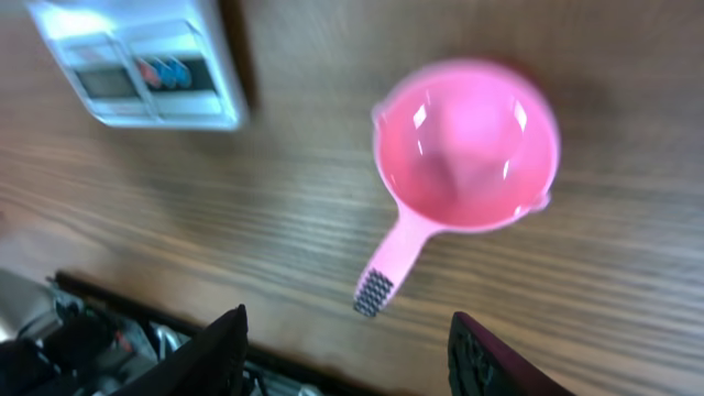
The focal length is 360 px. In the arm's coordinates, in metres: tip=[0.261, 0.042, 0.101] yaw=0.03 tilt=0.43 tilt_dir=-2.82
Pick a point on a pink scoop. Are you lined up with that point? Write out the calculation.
Pink scoop: pixel (468, 141)
Going straight down, the gripper lands at: (433, 170)
Offset right in the image: about 0.014 m
Offset up in the image: about 0.017 m
Image right, in the arm's axes = (cos(yaw), sin(yaw)) = (cos(0.03), sin(0.03)) = (1.000, 0.030)
Image up, in the arm's axes = (-sin(yaw), cos(yaw)) = (-0.030, 1.000)
Move = offset right * image right + offset up * image up = 0.014 * (1.000, 0.030) + 0.017 * (-0.030, 1.000) = (0.013, 0.017) m
New position = tip + move = (0.261, 0.042) + (0.013, 0.017) = (0.274, 0.059) m
Distance to move = sqrt(0.013^2 + 0.017^2) = 0.021 m
Lined up (within 0.02 m)? 0.021 >= 0.02, so no
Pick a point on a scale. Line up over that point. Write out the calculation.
Scale: pixel (140, 50)
Going straight down, the gripper lands at: (433, 170)
Offset right in the image: about -0.186 m
Offset up in the image: about 0.043 m
Image right, in the arm's axes = (cos(yaw), sin(yaw)) = (cos(0.03), sin(0.03)) = (1.000, 0.030)
Image up, in the arm's axes = (-sin(yaw), cos(yaw)) = (-0.030, 1.000)
Move = offset right * image right + offset up * image up = -0.186 * (1.000, 0.030) + 0.043 * (-0.030, 1.000) = (-0.187, 0.037) m
New position = tip + move = (0.261, 0.042) + (-0.187, 0.037) = (0.074, 0.079) m
Distance to move = sqrt((-0.187)^2 + 0.037^2) = 0.191 m
Lined up already (within 0.02 m)? 0.191 >= 0.02, so no
